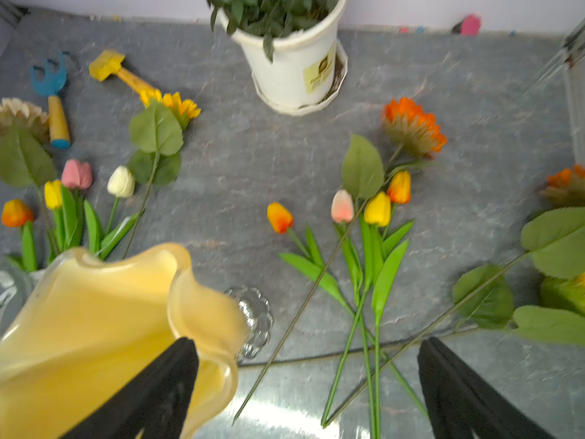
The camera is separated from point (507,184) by 13.7 inches.
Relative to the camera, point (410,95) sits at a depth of 15.8 inches.
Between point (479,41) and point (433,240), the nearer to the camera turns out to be point (433,240).
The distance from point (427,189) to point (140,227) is 18.0 inches.
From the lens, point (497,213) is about 13.4 inches away.
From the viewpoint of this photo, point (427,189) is 14.3 inches away.
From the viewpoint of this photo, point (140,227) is 16.3 inches away.
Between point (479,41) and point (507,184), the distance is 9.8 inches.
